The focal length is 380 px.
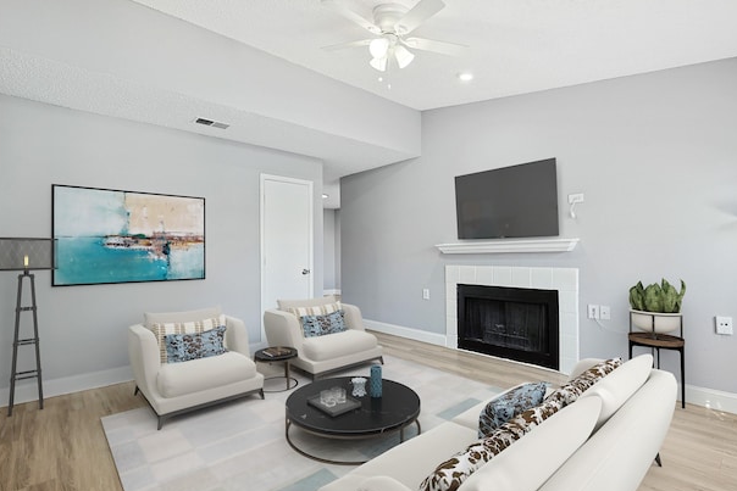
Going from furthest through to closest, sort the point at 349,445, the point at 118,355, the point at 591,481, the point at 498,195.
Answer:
1. the point at 498,195
2. the point at 118,355
3. the point at 349,445
4. the point at 591,481

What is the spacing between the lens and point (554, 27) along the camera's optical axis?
296 centimetres

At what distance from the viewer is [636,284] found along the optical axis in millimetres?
3552

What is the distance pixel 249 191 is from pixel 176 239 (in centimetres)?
105

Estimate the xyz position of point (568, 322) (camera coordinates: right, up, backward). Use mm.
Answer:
(2093, -808, -4015)

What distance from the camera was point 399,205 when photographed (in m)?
5.72

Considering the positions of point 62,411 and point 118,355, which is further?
point 118,355

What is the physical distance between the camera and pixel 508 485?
0.95m

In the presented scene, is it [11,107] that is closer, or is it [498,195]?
[11,107]

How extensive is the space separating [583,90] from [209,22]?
3570 millimetres

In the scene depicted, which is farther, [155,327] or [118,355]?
[118,355]

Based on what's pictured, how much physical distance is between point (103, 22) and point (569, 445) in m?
3.82

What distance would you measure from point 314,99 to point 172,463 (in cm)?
342

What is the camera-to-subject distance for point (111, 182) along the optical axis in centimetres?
372

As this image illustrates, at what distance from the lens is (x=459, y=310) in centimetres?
497

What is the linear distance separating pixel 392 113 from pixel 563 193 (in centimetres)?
226

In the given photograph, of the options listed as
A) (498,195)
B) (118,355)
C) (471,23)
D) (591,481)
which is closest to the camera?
(591,481)

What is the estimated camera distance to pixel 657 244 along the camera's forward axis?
136 inches

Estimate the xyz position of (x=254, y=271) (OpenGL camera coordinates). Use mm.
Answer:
(-1438, -323, -4758)

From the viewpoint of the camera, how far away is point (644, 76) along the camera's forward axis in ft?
11.5

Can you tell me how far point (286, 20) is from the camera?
301 centimetres

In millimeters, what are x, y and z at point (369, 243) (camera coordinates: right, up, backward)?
(8, 39, -6209)

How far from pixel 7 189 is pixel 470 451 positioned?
4.09m
